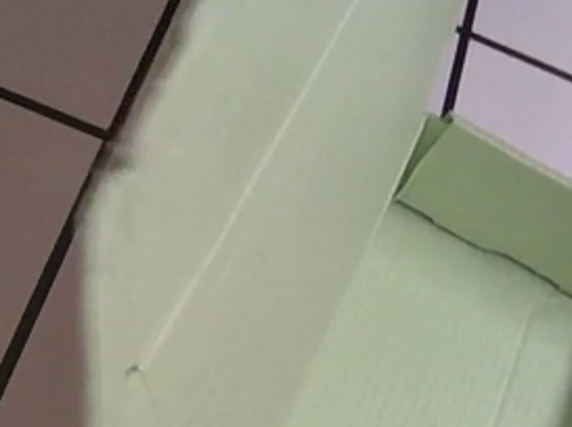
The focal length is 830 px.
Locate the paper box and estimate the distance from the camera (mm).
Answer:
(489, 419), 247 mm

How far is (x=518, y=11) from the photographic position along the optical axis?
13.13 inches

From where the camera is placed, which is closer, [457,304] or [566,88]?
[457,304]

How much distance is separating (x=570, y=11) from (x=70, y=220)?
0.216m

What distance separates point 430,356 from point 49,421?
0.114 meters

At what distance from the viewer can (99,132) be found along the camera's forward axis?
0.250m

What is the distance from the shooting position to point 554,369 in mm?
263

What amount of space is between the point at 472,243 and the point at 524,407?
0.053 meters

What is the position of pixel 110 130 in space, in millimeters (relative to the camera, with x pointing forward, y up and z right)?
(252, 25, -54)

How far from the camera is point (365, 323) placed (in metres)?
0.249

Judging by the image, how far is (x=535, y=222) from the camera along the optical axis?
0.856 ft

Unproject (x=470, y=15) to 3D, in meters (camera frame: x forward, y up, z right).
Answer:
(0.325, 0.072, 0.066)

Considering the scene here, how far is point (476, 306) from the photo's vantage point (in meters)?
0.265

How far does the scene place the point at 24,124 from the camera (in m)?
0.243

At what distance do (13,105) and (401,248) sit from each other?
0.127m

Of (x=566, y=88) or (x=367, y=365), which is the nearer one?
(x=367, y=365)

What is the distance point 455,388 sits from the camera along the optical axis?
249 mm
